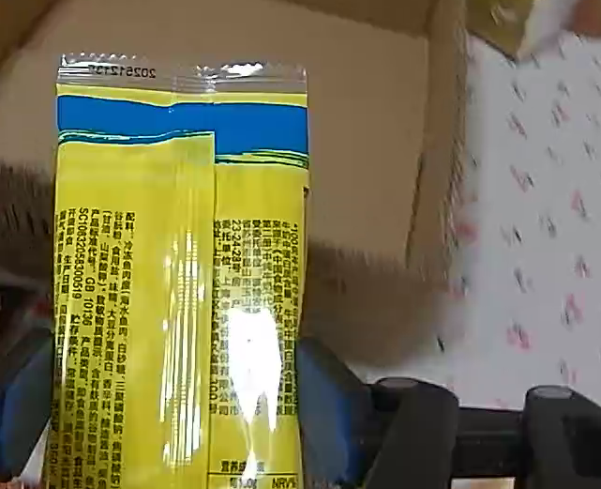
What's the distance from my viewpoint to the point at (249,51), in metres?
0.42 m
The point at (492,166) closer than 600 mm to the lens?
Yes
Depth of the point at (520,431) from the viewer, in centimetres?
9 cm
